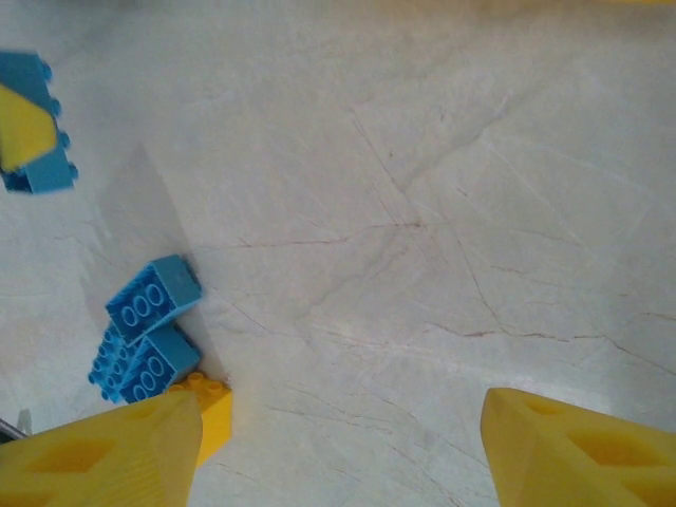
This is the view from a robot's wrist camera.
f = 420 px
Query: Checking: how far is the yellow-orange lego located at (214,413) from my camera right now? I need it in inches. No need to be exact. Use a full sentence.
Result: Looking through the camera, the yellow-orange lego located at (214,413) is about 10 inches away.
Query: From where the camera stands, is point (154,50) or point (41,393) closer? Use a full sentence.
Result: From the camera's viewpoint, the closer of point (154,50) and point (41,393) is point (154,50).
Query: the depth at point (190,409)? I need it in inches. No need to be exact. Tell me briefly.
Result: From the lens, point (190,409) is about 3 inches away.
Query: How far off is point (348,131) from whoever took this picture? I need it in inches. No need to be exact. Tell me briefly.
Result: The depth at point (348,131) is 7 inches.
Query: If I drew a straight line from point (206,157) to the yellow-orange lego located at (214,413), how long would it be? I need it in inches. No need to be exact. Reply in plain English.
Result: Straight-line distance, point (206,157) to the yellow-orange lego located at (214,413): 6 inches.
